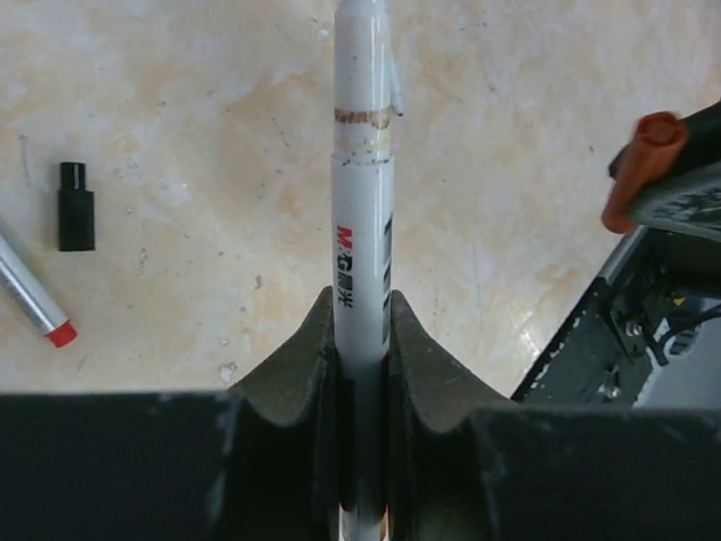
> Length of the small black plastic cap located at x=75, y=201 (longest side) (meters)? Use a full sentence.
The longest measurement of the small black plastic cap located at x=75, y=201 is around 0.033 meters.
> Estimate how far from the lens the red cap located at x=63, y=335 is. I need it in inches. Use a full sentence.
The depth of the red cap located at x=63, y=335 is 7.6 inches.
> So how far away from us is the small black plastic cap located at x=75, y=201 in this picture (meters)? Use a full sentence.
From the lens, the small black plastic cap located at x=75, y=201 is about 0.192 meters away.
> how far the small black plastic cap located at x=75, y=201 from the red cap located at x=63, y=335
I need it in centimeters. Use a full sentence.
The direct distance between the small black plastic cap located at x=75, y=201 and the red cap located at x=63, y=335 works out to 5.0 centimeters.
